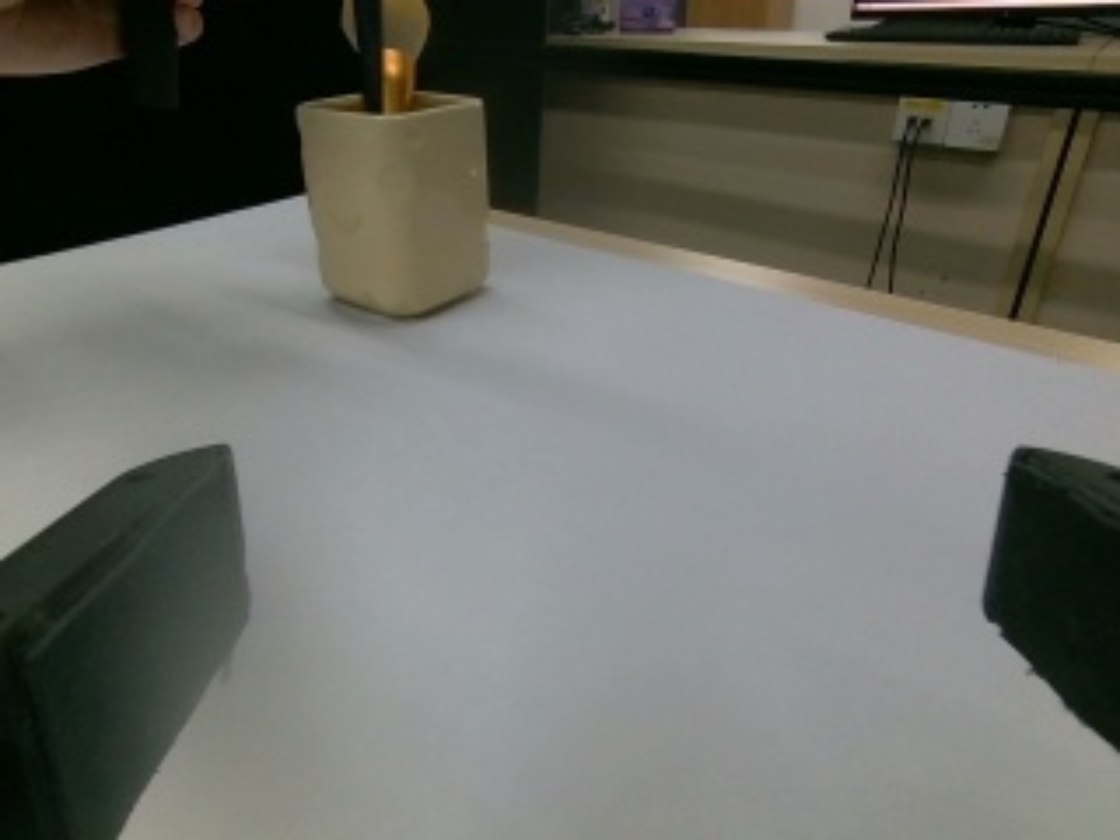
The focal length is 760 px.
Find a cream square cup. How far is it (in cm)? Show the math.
Position in the image: (393, 166)
Edges: (391, 118), (401, 317)
Size in the image = √((401 - 391)² + (317 - 118)²) = 199 px
Physical size ≈ 10.3 cm
Distance from the camera = focal length · physical size / size in the image = 760 · 10.3 / 199 = 39.3 cm
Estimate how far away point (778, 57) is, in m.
1.124
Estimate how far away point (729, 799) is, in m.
0.174
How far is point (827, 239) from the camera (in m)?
1.466
